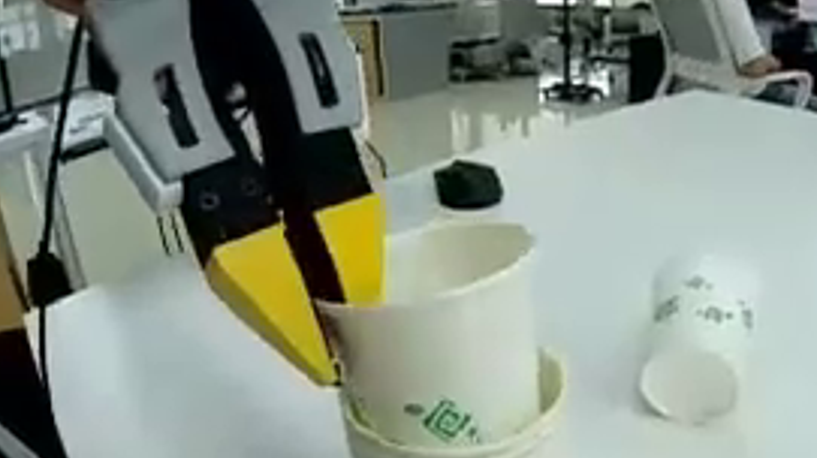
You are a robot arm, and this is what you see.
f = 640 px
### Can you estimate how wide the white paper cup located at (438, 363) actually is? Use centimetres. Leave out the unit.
5.6

